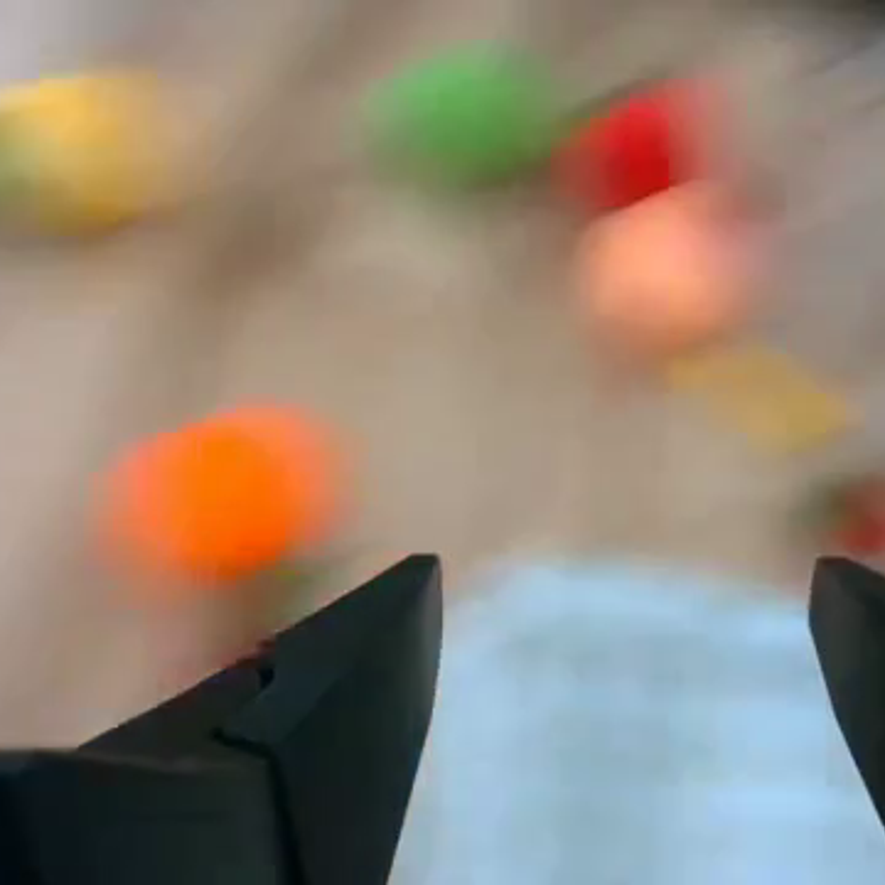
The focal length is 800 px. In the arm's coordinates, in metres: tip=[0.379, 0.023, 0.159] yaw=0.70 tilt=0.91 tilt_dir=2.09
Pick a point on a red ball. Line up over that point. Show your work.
Red ball: pixel (635, 146)
Where the gripper would land: (494, 753)
Gap right in the picture: about 0.048 m
Gap up in the picture: about 0.245 m
Picture right, in the arm's axes = (cos(yaw), sin(yaw)) = (cos(0.70), sin(0.70)) = (0.765, 0.644)
Picture up, in the arm's axes = (-sin(yaw), cos(yaw)) = (-0.644, 0.765)
Move = gap right * picture right + gap up * picture up = 0.048 * (0.765, 0.644) + 0.245 * (-0.644, 0.765) = (-0.121, 0.218) m
Target = tip + move = (0.379, 0.023) + (-0.121, 0.218) = (0.258, 0.241) m
Length of the move = sqrt((-0.121)^2 + 0.218^2) = 0.249 m
Already lined up (within 0.02 m)? 0.249 >= 0.02, so no
